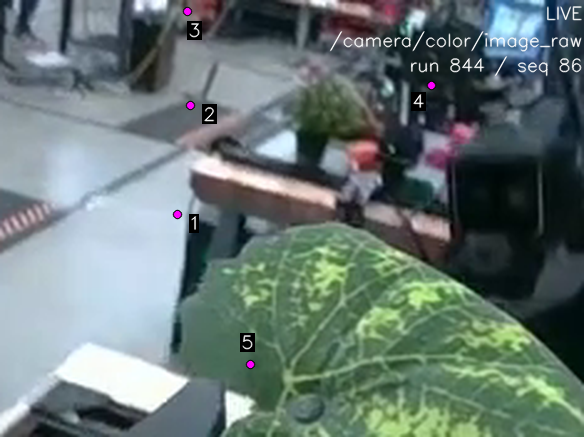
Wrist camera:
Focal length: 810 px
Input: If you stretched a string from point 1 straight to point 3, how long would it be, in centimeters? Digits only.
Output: 219
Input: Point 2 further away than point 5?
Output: yes
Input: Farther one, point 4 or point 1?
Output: point 1
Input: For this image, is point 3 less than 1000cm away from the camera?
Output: yes
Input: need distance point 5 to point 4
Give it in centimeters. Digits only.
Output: 180
